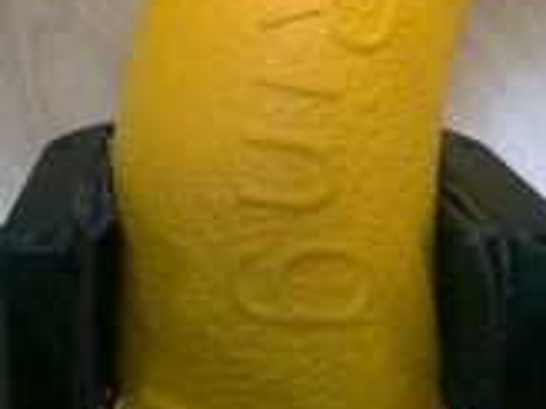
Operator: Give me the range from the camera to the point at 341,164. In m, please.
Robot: 0.073 meters
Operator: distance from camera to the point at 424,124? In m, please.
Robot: 0.077 meters
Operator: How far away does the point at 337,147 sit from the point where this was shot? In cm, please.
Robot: 7.2 centimeters
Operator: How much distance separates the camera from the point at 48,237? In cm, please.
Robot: 7.3 centimeters
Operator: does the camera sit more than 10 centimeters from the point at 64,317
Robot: No
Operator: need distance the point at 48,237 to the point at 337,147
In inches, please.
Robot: 1.2 inches
